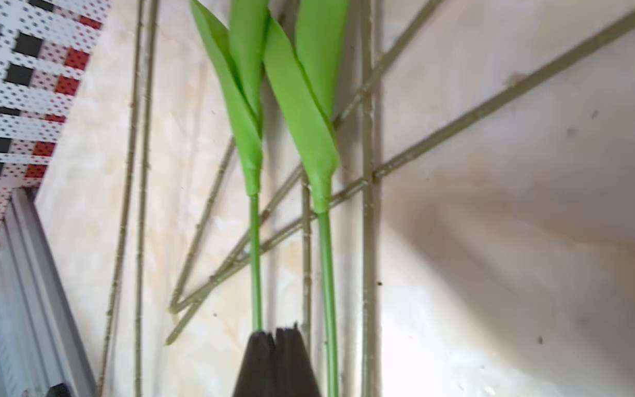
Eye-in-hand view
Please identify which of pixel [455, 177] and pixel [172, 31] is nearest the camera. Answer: Pixel [455, 177]
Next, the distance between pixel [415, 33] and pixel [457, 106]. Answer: 3.3 cm
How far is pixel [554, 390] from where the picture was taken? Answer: 12.4 cm
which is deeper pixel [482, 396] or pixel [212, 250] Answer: Pixel [212, 250]
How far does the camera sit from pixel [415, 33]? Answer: 14.1 cm
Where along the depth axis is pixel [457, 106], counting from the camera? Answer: 13.4 cm
